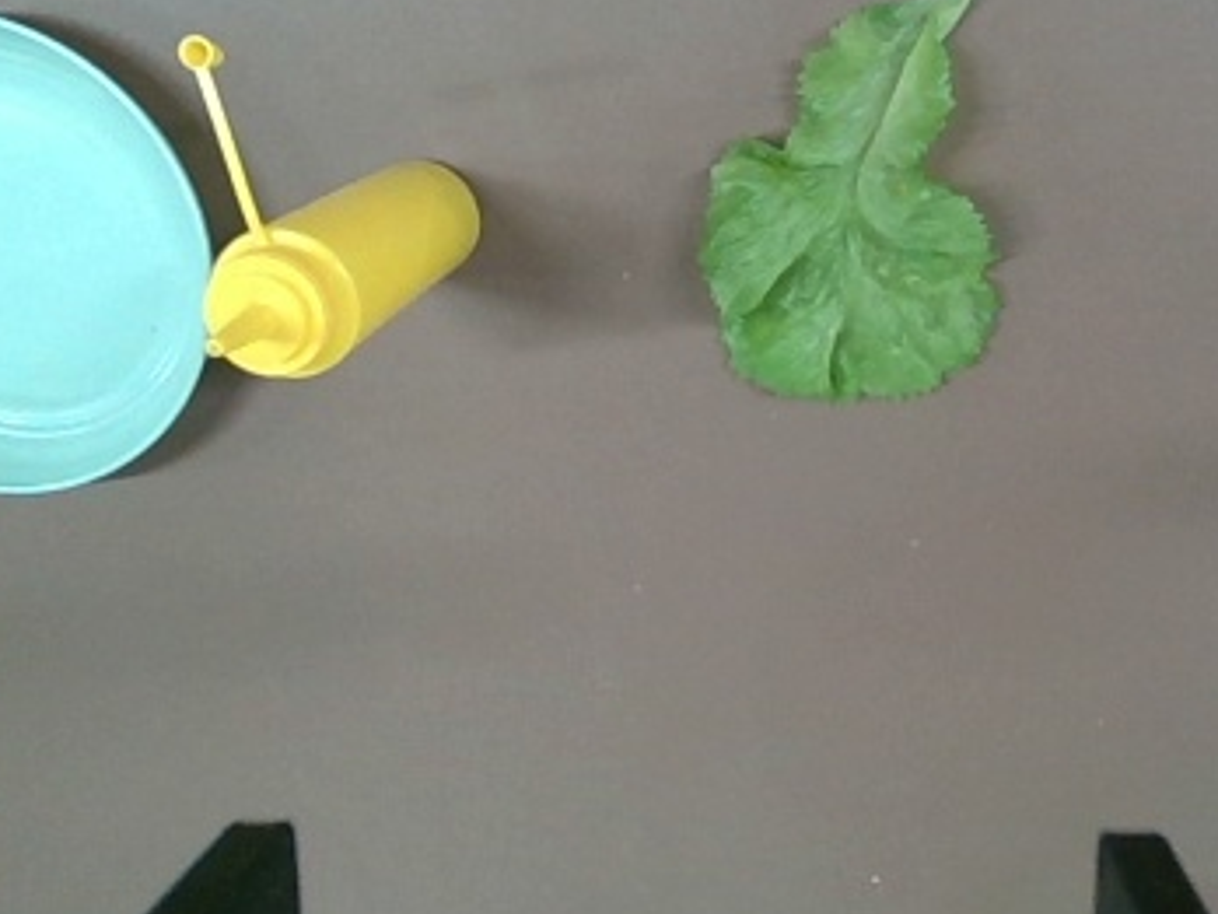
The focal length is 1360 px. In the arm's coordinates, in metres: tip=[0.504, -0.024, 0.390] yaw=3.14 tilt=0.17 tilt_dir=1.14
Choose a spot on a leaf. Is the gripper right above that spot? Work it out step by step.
Leaf: pixel (841, 257)
Spot straight below the gripper: (829, 265)
Offset right in the picture ≈ 0.005 m
Offset up in the picture ≈ 0.004 m
Picture right, in the arm's axes = (cos(yaw), sin(yaw)) = (cos(3.14), sin(3.14)) = (-1.000, 0.002)
Picture up, in the arm's axes = (-sin(yaw), cos(yaw)) = (-0.002, -1.000)
Move = offset right × picture right + offset up × picture up = 0.005 × (-1.000, 0.002) + 0.004 × (-0.002, -1.000) = (-0.005, -0.004) m
Target = tip + move = (0.504, -0.024) + (-0.005, -0.004) = (0.499, -0.028) m
Distance to move = √((-0.005)² + (-0.004)²) = 0.006 m
Lined up (within 0.02 m)? 0.006 < 0.02, so yes
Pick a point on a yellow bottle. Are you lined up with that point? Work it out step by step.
Yellow bottle: pixel (313, 278)
Spot straight below the gripper: (829, 265)
Offset right in the picture ≈ -0.149 m
Offset up in the picture ≈ 0.023 m
Picture right, in the arm's axes = (cos(yaw), sin(yaw)) = (cos(3.14), sin(3.14)) = (-1.000, 0.002)
Picture up, in the arm's axes = (-sin(yaw), cos(yaw)) = (-0.002, -1.000)
Move = offset right × picture right + offset up × picture up = -0.149 × (-1.000, 0.002) + 0.023 × (-0.002, -1.000) = (0.149, -0.023) m
Target = tip + move = (0.504, -0.024) + (0.149, -0.023) = (0.653, -0.047) m
Distance to move = √(0.149² + (-0.023)²) = 0.151 m
Lined up (within 0.02 m)? 0.151 ≥ 0.02, so no
